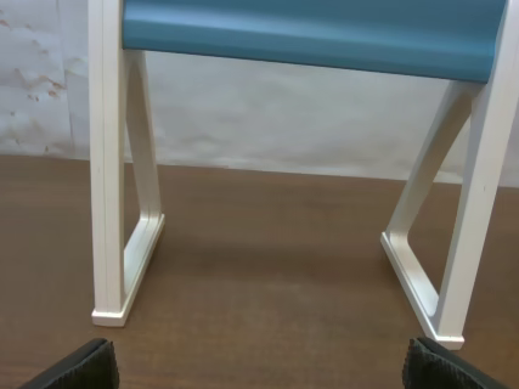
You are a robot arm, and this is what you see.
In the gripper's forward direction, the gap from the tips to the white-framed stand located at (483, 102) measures 0.225 meters.
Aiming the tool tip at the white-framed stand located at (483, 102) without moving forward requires 0.158 meters to the right and 0.014 meters up.
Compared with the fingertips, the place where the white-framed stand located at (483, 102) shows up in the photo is higher.
